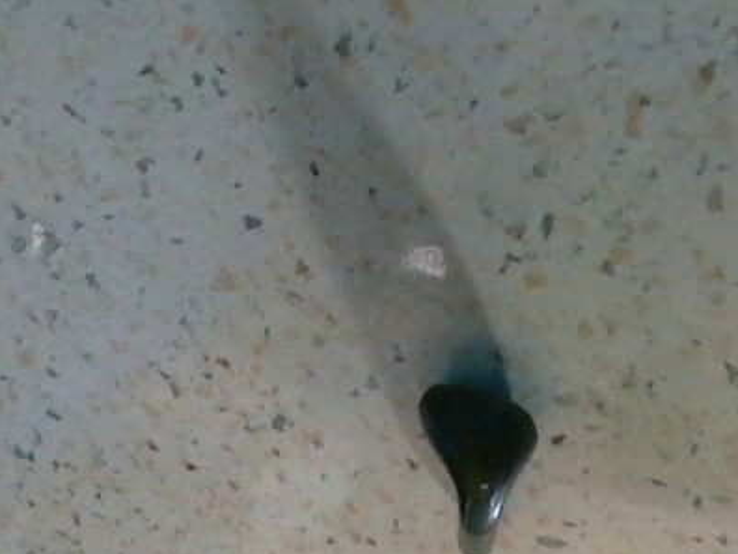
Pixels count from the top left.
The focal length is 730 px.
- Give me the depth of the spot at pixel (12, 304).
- Looks like 0.137 metres.
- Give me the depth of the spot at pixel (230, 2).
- Looks like 0.093 metres.
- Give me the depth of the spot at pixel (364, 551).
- Looks like 0.127 metres.
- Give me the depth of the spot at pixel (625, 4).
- Looks like 0.074 metres.
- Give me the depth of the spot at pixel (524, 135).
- Looks like 0.084 metres.
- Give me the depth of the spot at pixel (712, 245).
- Looks like 0.079 metres.
